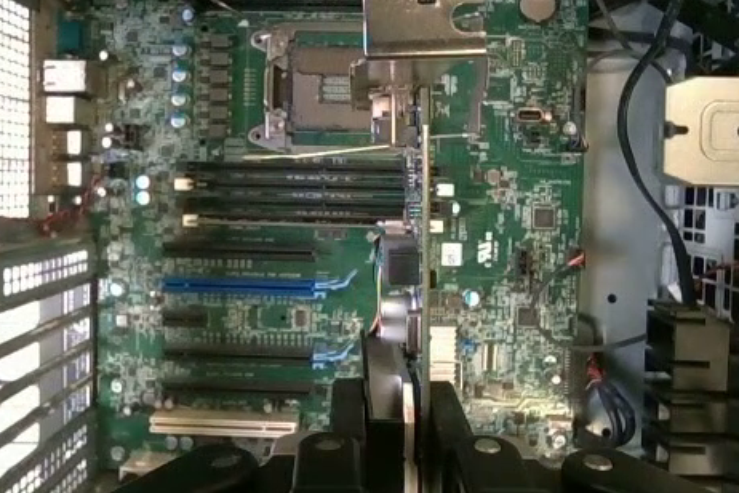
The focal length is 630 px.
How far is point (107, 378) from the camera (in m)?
0.378
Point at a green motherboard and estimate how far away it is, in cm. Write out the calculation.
Location: (245, 288)
Endpoints: (101, 199), (581, 199)
Apparent size = 581 - 101 = 480 px
Physical size ~ 28.0 cm
Depth = focal length * physical size / apparent size = 630 * 28.0 / 480 = 36.8 cm
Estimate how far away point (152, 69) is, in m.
0.368
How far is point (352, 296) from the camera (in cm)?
36.8
